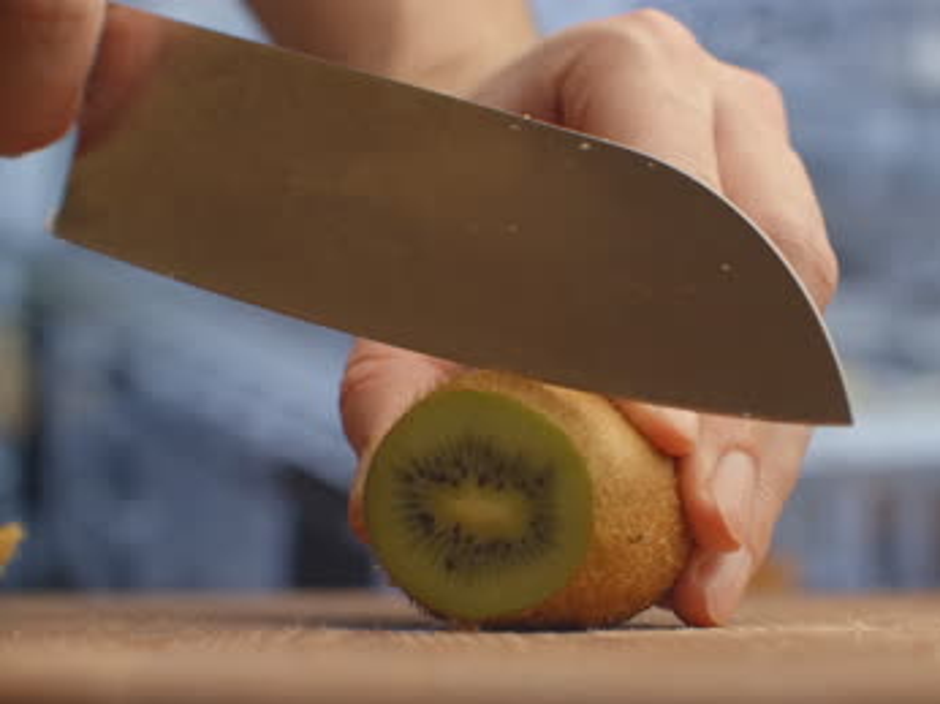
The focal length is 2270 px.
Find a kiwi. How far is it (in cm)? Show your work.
Pixel: (522, 506)
Edge pixels: (368, 474), (688, 544)
Size in pixels = √((688 - 368)² + (544 - 474)²) = 328 px
Real size ≈ 6.3 cm
Depth = focal length · real size / size in pixels = 2270 · 6.3 / 328 = 43.6 cm
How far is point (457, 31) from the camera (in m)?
0.583
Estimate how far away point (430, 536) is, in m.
0.440
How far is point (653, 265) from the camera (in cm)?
40.7
